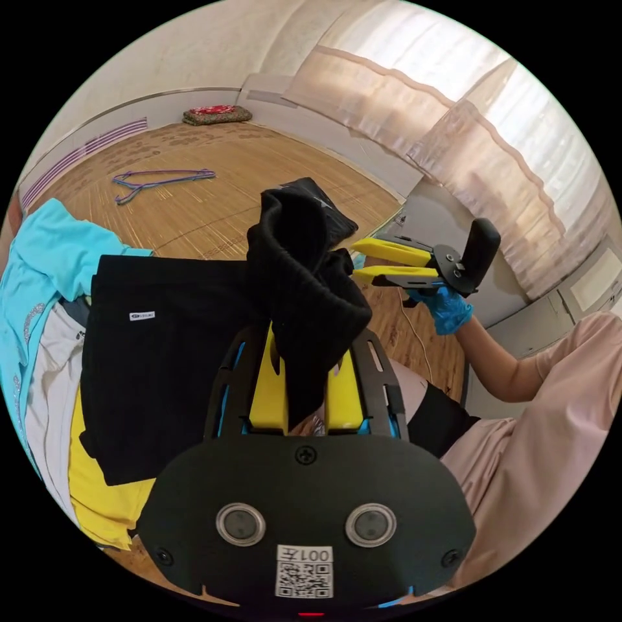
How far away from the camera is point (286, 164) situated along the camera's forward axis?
727 millimetres

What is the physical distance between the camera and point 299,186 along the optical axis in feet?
1.621

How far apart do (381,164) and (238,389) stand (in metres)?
1.618

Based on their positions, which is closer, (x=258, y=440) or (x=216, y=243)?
(x=258, y=440)

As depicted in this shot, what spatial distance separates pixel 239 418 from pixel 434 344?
1.819m

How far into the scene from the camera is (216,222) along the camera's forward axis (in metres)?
0.401

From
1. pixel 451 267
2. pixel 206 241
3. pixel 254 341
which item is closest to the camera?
pixel 254 341

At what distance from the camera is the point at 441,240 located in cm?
134.7

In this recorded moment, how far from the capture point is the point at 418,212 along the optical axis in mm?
1284

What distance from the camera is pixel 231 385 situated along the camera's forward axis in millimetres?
72

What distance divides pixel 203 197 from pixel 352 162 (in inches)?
47.73

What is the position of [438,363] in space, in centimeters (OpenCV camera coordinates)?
(112.5, 42.2, 137.2)

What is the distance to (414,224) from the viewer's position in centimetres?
138.3

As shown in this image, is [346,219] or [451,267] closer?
[451,267]

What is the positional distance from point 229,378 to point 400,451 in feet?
0.246

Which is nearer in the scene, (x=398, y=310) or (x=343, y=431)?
(x=343, y=431)

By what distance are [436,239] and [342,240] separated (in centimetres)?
142.8

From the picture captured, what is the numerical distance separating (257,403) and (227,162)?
95.5cm

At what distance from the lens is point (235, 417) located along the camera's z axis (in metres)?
0.061

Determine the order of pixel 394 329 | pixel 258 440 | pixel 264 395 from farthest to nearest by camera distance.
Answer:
pixel 394 329, pixel 264 395, pixel 258 440

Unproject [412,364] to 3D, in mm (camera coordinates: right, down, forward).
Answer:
(762, 370, 1242)

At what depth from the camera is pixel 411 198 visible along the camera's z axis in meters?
1.225

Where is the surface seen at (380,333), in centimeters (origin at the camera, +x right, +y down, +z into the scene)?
(47.9, 12.4, 124.1)
